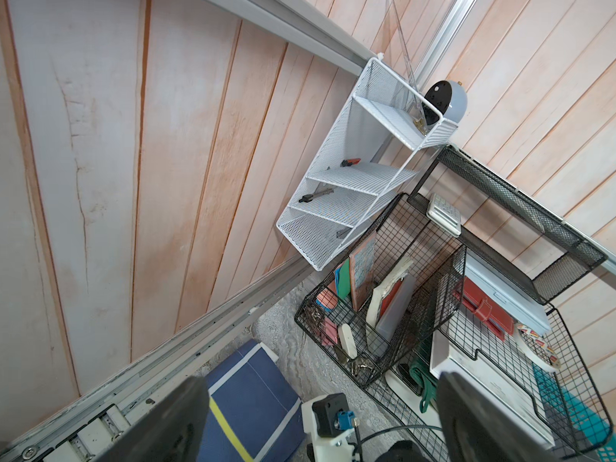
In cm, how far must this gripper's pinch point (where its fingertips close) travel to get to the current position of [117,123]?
22.7

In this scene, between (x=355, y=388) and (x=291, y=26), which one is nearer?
(x=291, y=26)

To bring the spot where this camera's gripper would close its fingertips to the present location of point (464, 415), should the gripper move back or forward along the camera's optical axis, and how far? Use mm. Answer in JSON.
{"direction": "back", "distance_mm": 22}

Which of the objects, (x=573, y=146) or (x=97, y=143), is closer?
(x=97, y=143)

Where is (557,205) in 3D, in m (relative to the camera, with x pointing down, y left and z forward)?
(-0.053, -0.539, 0.523)

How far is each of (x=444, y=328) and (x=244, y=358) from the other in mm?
313

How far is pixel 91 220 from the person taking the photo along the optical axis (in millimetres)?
235

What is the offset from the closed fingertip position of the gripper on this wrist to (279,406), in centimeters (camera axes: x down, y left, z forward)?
(19.9, 4.9, 30.0)

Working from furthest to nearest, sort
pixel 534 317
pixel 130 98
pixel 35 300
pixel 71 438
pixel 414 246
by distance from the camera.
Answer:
1. pixel 414 246
2. pixel 534 317
3. pixel 71 438
4. pixel 35 300
5. pixel 130 98

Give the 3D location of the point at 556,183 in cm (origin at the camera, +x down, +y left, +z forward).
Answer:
(-9.5, -52.6, 51.4)

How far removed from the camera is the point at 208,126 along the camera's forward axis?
270mm

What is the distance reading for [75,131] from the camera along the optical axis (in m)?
0.19

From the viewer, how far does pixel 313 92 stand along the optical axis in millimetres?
367

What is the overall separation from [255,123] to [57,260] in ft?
0.73

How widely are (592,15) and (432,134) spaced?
1.388ft

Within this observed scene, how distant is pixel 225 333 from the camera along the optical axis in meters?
0.47

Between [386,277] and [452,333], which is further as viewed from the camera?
[386,277]

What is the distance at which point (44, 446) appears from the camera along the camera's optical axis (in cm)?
31.0

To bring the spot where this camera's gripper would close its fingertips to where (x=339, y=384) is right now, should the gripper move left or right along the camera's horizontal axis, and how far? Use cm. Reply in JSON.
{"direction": "right", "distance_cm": 5.3}

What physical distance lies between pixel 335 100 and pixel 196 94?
0.24 m

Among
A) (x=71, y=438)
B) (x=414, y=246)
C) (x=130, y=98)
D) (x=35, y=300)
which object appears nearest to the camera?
(x=130, y=98)

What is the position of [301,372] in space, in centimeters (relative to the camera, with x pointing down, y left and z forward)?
(23.4, 1.0, 45.7)

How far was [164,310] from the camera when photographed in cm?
40.5

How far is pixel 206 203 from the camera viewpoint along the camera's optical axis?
0.34m

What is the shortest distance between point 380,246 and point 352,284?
0.20 meters

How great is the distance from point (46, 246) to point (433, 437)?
60.4 cm

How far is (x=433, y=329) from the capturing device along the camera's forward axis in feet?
1.22
